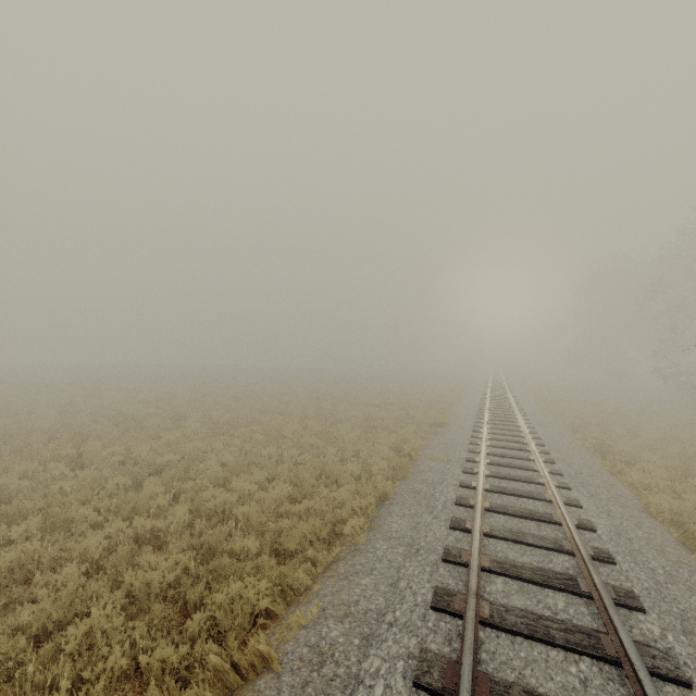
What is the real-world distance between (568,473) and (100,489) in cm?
1226

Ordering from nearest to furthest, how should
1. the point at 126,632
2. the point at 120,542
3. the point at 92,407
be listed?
1. the point at 126,632
2. the point at 120,542
3. the point at 92,407

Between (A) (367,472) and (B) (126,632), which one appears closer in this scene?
(B) (126,632)

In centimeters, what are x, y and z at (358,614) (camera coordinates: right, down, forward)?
(13, 336, 438)

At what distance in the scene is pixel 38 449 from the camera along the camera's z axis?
11211 millimetres

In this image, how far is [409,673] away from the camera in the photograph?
344 cm

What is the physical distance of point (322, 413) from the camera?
18.1 meters

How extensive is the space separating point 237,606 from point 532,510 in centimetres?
575

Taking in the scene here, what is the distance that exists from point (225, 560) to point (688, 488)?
11812 millimetres

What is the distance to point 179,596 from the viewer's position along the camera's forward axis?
501 centimetres

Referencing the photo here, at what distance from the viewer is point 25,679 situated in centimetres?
371

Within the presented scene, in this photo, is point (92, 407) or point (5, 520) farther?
point (92, 407)

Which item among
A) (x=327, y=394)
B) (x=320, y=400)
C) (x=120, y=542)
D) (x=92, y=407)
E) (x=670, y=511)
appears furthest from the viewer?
(x=327, y=394)

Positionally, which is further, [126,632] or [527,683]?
[126,632]

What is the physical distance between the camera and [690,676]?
3.52m

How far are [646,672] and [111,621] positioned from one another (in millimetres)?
5964

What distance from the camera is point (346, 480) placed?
945cm

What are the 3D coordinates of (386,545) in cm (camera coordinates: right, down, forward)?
(66, 339, 597)

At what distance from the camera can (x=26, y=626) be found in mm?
4398

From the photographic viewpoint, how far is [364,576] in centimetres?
512
